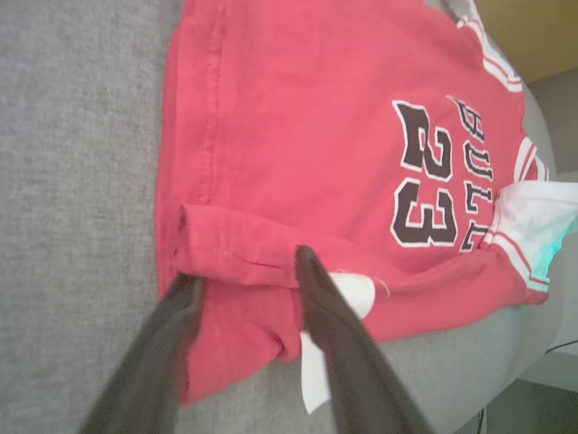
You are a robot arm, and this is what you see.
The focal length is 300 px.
Which would the camera see as farther away: point 85,367 or point 416,277?

Point 416,277.

If I'm looking through this camera, how far away is point 272,172?

12.9 centimeters.

Estimate depth: point 388,181.

18.0 centimeters.

Please compute the straight-line distance between point 489,280 and point 388,181.

14.6 centimeters.

